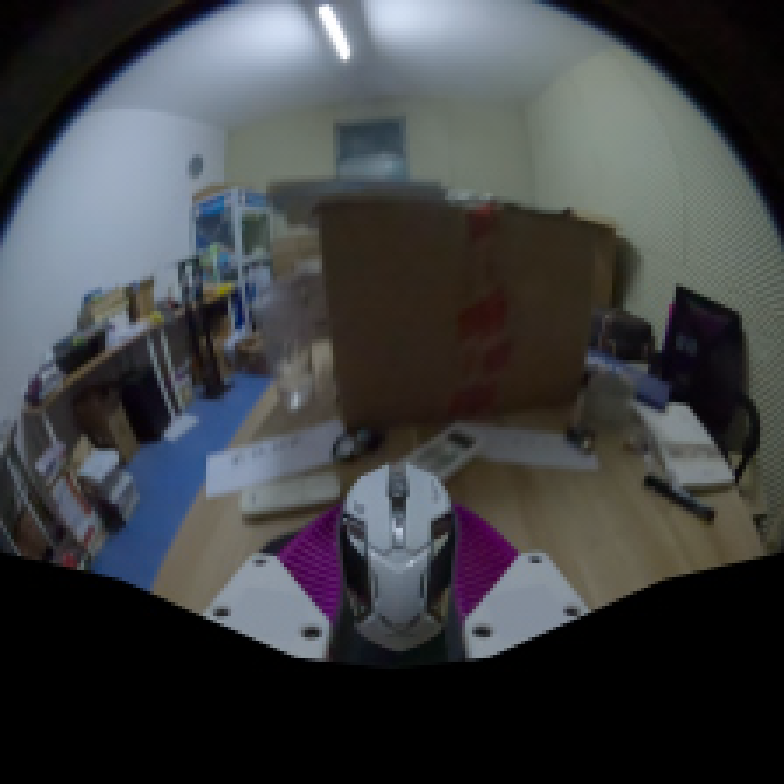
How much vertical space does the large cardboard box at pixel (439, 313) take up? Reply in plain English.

It stands 11.9 inches high.

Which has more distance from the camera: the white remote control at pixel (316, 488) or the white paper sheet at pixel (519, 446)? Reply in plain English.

The white paper sheet lies farther out.

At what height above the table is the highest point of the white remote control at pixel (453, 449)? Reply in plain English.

Its top is 0.7 inches up.

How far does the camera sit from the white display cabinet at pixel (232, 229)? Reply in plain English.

100.4 inches.

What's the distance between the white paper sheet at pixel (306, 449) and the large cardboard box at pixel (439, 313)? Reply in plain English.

~10.1 inches

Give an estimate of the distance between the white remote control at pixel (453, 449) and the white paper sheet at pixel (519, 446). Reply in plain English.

Straight line: 4.0 inches.

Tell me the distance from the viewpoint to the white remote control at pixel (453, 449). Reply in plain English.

14.5 inches.

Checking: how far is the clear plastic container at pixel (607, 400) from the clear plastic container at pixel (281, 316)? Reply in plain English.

I'd say 21.1 inches.

